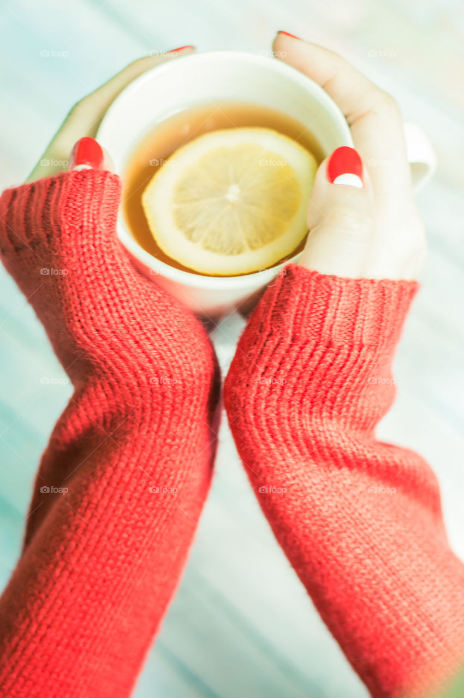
(1) What would you say the width of the amber tea liquid at <182, 135> is? Give it in millimeters. Roughly is fine.
Solution: 71
(2) How far should the jaws open to grab the lemon slice at <231, 201>? Give it in millimeters. Roughly is fine.
Solution: 55
(3) For this image, determine the depth of the white ceramic cup at <220, 90>. Give it in millimeters. Roughly is fine.
Solution: 270
(4) Does the white ceramic cup at <220, 90> surpass 200 millimeters in width? (yes/no)
Solution: no
(5) Looking at the picture, what's the actual width of the cup rim at <199, 59>? Give it in millimeters. Roughly is fine.
Solution: 83
